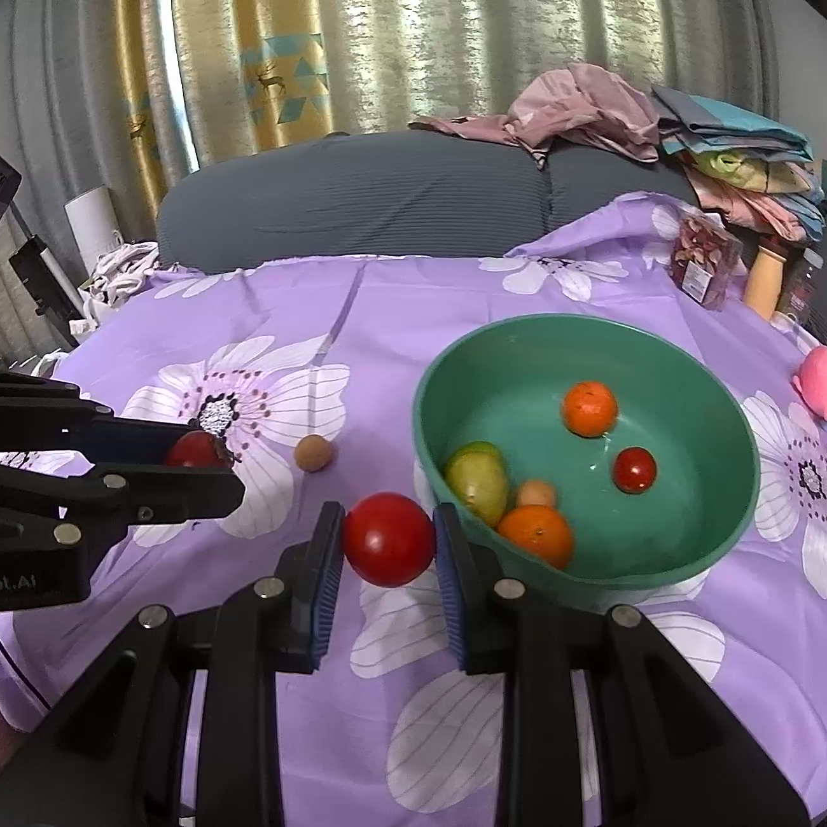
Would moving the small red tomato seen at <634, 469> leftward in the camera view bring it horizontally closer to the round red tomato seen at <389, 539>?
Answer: yes
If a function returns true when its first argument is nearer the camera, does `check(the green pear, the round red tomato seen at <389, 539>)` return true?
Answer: no
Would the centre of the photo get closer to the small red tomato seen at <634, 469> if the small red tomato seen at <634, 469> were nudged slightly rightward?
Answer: no
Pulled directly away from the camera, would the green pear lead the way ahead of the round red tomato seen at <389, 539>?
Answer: yes
